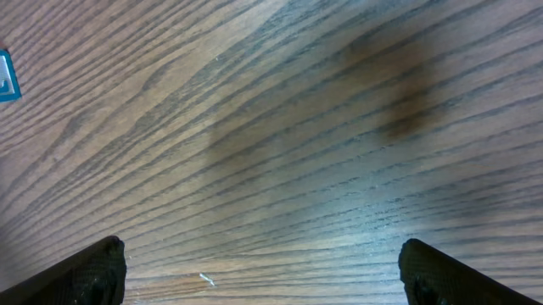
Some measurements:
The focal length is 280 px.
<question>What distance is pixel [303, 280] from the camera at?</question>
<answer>16.8 cm</answer>
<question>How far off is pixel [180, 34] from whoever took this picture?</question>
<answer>13.0 cm</answer>
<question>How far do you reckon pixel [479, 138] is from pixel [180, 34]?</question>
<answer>13.9 cm</answer>
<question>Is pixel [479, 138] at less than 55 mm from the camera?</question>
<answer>nope</answer>
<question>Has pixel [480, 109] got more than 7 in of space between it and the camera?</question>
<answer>nope</answer>
